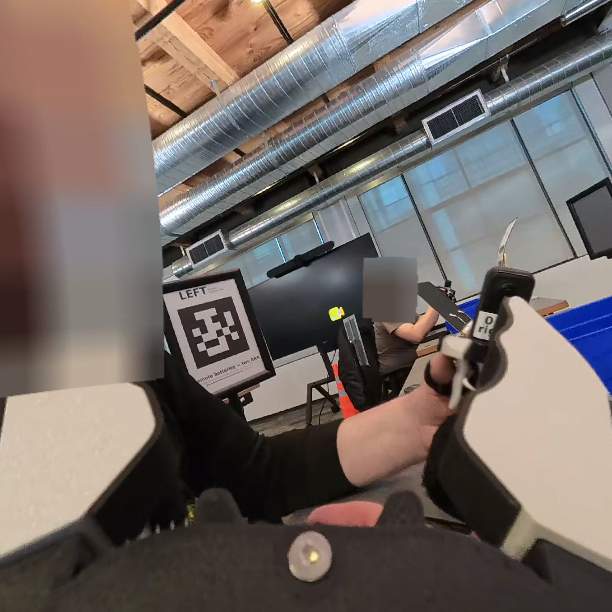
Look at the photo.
Could you estimate how far the surface at column 163, row 23 is from the camera?
1) 1.1 meters
2) 0.5 meters
3) 5.0 meters
4) 2.3 meters
4
Could you estimate how far the surface at column 478, row 110 is from the camera?
1) 8.8 meters
2) 4.1 meters
2
Could you estimate how far the surface at column 337, row 290 is from the camera?
1) 4.2 meters
2) 1.2 meters
3) 7.9 meters
4) 2.2 meters
1
Could you estimate how far the surface at column 326, row 244 is from the camera?
1) 2.3 meters
2) 4.1 meters
3) 7.3 meters
2
Could you estimate how far the surface at column 551, row 56 is from the camera?
1) 6.9 meters
2) 2.6 meters
3) 4.3 meters
3
